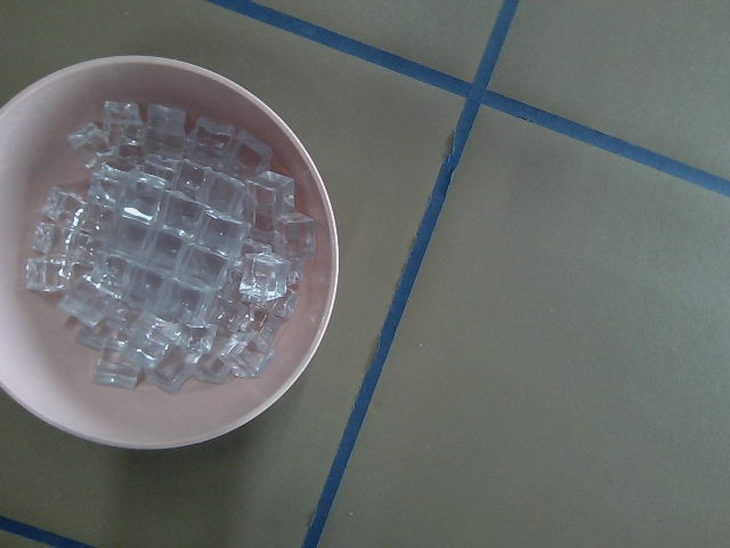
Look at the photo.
Looking at this photo, what's the depth of the point at 513,162 (centimetres)? Leave out the unit.
36.4
Roughly how much farther back than the point at 280,131 is the point at 481,48 (centimetres)? Leave out the unit.
8.7
How far is the point at 281,93 from me, looking through this camera (centimetres)? Leave out the unit.
35.8
